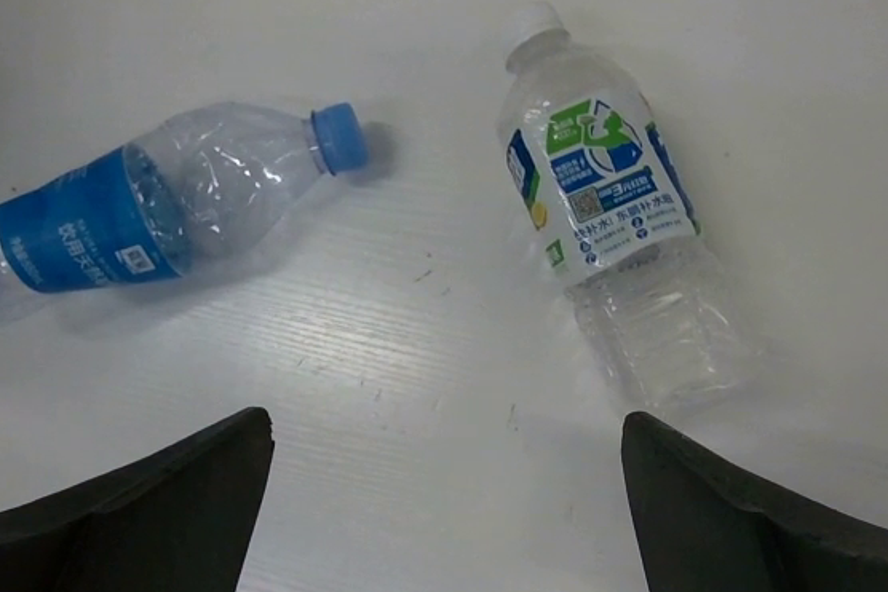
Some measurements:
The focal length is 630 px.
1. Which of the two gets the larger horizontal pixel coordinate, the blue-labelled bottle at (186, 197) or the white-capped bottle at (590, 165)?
the white-capped bottle
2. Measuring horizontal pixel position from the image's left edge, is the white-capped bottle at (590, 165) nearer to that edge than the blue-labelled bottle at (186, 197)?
no
